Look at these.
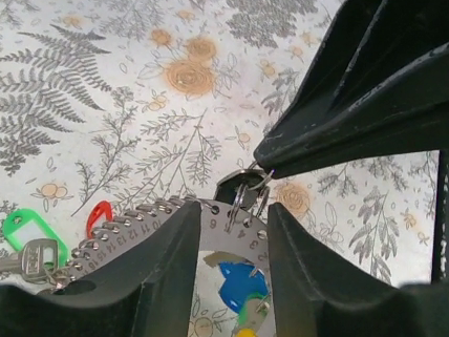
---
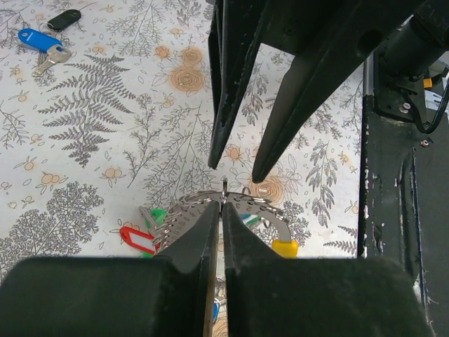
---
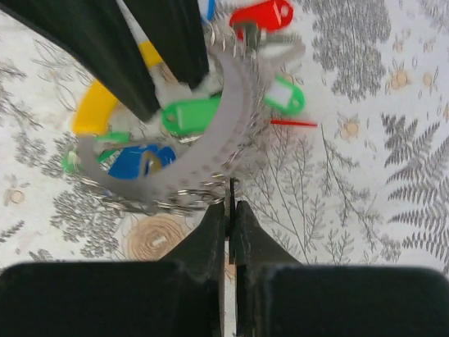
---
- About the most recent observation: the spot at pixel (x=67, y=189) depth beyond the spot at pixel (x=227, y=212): 7.7 centimetres
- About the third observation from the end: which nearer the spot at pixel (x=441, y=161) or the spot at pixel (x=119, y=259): the spot at pixel (x=119, y=259)
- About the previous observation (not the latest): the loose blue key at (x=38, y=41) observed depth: 32.7 centimetres
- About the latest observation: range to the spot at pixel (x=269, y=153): 22.6 centimetres
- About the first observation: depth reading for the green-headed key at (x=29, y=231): 25.5 centimetres
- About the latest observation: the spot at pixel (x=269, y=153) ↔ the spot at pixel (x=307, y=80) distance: 6.0 centimetres
